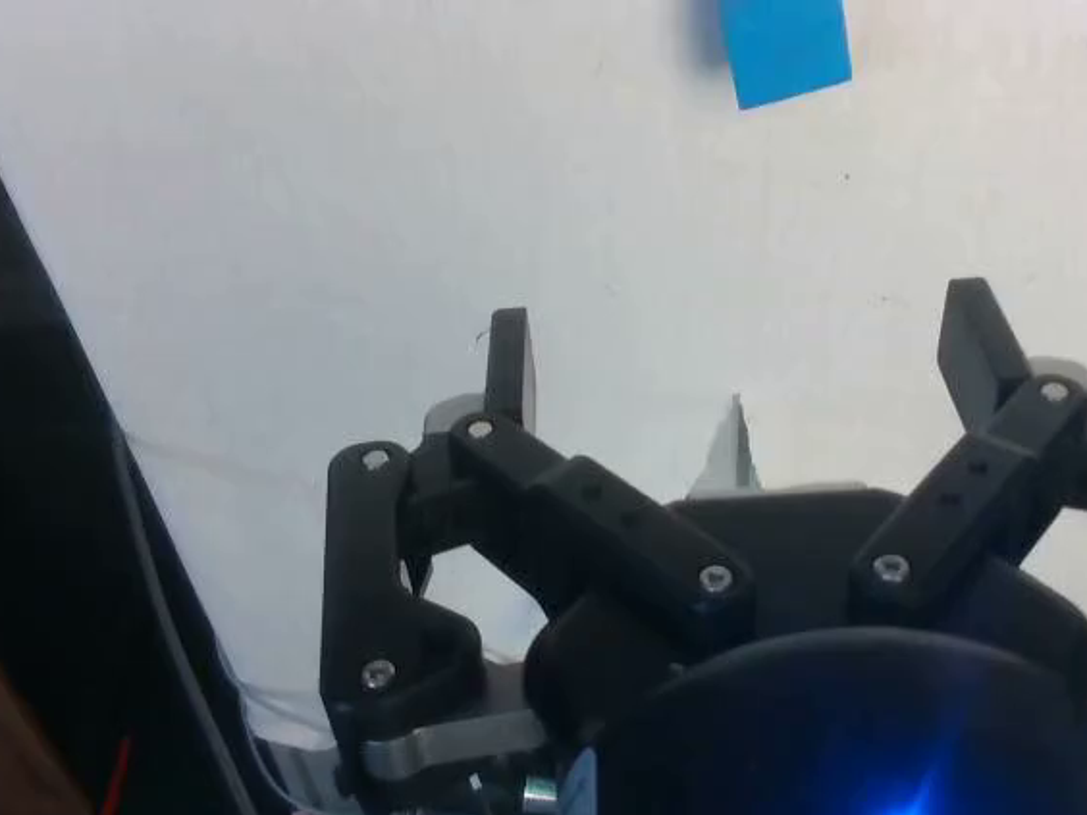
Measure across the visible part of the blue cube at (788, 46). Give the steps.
Physical span ≈ 5.1 cm
Opposite edges: (728, 55), (848, 38)
Apparent span = sqrt((848 - 728)^2 + (55 - 38)^2) = 121 px
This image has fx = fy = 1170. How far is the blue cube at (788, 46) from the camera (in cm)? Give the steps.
Distance from the camera = focal length * physical span / apparent span = 1170 * 5.1 / 121 = 49.3 cm
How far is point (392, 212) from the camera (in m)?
0.611
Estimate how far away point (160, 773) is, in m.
1.159
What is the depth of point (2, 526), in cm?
101.2
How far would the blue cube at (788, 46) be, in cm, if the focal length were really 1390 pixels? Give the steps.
Distance from the camera = focal length * physical span / apparent span = 1390 * 5.1 / 121 = 58.6 cm
